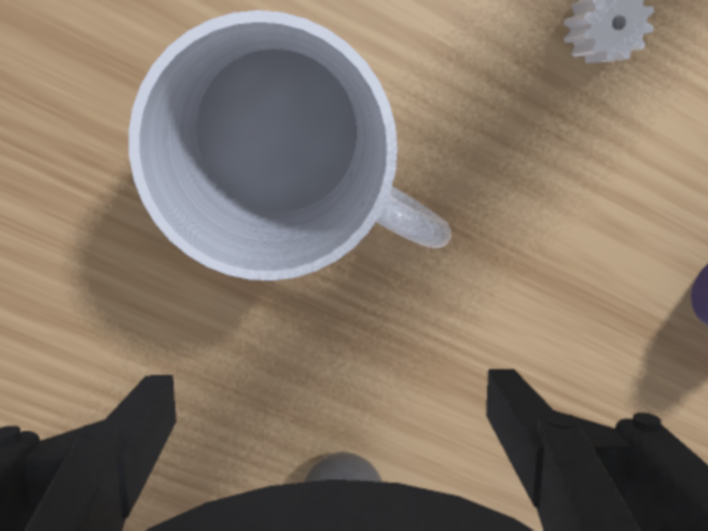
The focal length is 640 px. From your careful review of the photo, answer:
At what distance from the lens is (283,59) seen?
11.16 inches

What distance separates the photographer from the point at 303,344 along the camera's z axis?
0.32 metres

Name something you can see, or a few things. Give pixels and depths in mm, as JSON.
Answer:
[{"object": "gear", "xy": [608, 28], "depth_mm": 274}, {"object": "mug", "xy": [269, 148], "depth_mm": 293}]

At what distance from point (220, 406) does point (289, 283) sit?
74 mm

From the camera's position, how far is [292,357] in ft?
1.06

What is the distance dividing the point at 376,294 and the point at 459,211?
57 mm

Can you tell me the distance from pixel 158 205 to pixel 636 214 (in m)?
0.24

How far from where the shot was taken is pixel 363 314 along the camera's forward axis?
12.65 inches

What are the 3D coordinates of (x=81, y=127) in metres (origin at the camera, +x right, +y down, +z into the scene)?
(-0.122, -0.062, 0.288)

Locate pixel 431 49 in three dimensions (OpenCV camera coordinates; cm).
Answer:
(3.5, -9.8, 29.1)

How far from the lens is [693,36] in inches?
11.79

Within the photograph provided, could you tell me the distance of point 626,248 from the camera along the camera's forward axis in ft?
1.06

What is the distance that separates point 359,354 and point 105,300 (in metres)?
0.13

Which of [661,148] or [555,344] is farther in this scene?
[555,344]

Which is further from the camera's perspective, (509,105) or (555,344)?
(555,344)

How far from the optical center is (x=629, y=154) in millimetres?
311

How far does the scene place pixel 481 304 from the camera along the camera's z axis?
32.5 centimetres
